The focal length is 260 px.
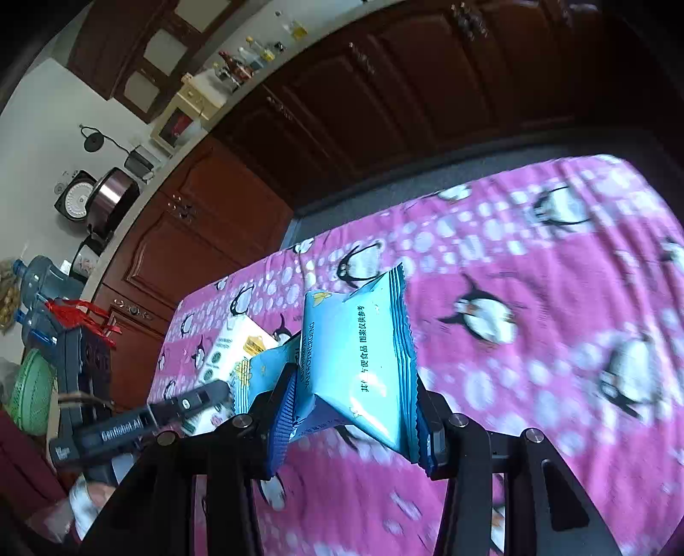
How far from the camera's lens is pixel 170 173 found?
0.809 metres

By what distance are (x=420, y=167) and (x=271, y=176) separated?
73.4 centimetres

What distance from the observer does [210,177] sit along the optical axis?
969 mm

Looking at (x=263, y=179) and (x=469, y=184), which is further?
(x=263, y=179)

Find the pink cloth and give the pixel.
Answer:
(535, 321)

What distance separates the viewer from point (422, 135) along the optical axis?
897mm

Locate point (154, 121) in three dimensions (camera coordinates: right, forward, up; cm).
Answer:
(-127.6, 110.6, 123.5)

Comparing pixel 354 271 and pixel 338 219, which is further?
pixel 338 219

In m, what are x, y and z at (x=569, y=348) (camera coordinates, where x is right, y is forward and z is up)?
(0.136, 0.114, -0.027)

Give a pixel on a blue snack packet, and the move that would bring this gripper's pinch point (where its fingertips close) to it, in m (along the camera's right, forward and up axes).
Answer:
[359,355], offset (0.005, -0.026, 0.016)

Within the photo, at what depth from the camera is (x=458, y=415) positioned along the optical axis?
0.255 ft

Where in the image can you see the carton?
(231,355)

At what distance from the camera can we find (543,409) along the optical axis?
111 millimetres

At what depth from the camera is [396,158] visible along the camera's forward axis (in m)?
1.030

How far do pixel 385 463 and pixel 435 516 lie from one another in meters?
0.053

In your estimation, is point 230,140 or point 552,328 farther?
point 230,140

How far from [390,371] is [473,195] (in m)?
0.195

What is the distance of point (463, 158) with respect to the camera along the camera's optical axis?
934 millimetres

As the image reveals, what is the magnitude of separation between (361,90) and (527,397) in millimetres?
1077

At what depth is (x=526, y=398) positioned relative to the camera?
0.121m

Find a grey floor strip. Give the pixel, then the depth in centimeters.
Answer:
(428, 184), 99.8 centimeters

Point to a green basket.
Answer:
(30, 394)
